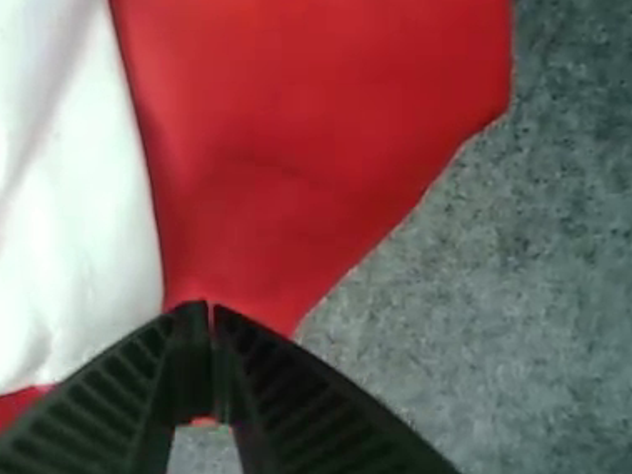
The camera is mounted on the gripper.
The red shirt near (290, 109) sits 0.123 m from the camera.
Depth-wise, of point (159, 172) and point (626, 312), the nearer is point (159, 172).
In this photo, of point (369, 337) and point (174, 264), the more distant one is point (369, 337).
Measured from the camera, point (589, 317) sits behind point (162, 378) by 0.094 m.
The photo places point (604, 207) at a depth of 0.192 m.
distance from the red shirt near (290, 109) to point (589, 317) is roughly 0.116 m
